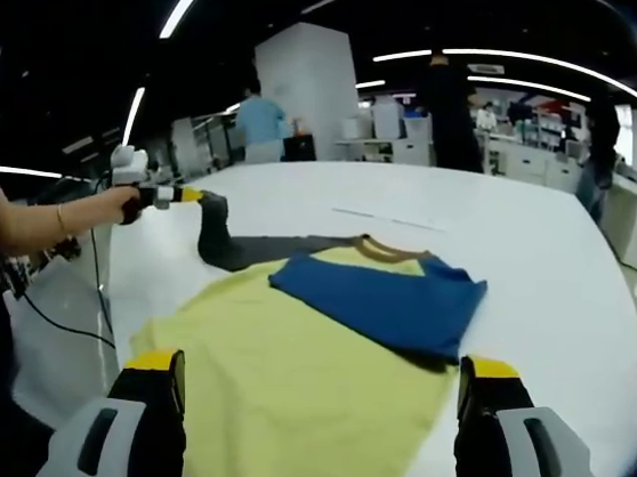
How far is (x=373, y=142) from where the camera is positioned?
8.372 feet

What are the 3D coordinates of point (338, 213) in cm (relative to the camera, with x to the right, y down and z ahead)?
(4.9, -6.0, 58.8)

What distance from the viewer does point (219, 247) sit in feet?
1.547

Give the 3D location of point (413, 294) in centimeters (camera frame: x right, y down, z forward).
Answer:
(12.1, 7.1, 28.4)

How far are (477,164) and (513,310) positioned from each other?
6.040 feet

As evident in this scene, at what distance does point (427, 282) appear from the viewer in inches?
11.83

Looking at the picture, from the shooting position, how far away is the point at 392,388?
186 millimetres

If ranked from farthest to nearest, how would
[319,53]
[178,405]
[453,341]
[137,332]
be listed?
[319,53], [137,332], [453,341], [178,405]

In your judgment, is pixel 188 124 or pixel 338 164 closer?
pixel 338 164

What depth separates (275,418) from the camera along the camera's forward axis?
0.173 meters

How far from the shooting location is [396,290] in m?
0.299

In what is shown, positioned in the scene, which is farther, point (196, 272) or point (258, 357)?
point (196, 272)

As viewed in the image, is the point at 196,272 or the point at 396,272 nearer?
the point at 396,272

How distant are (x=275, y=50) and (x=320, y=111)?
49.94 inches

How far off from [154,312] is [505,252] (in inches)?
24.22

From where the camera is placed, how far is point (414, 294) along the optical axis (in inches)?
11.17

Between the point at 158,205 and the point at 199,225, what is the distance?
0.342 m

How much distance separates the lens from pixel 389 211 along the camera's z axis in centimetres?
55.2

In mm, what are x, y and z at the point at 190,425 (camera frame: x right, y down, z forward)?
(-128, 187, 162)

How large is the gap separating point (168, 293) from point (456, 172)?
968 mm

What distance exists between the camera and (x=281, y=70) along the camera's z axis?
9.252 feet

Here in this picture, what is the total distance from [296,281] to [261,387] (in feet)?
0.568

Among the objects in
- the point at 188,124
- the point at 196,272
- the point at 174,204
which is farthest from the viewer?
the point at 188,124
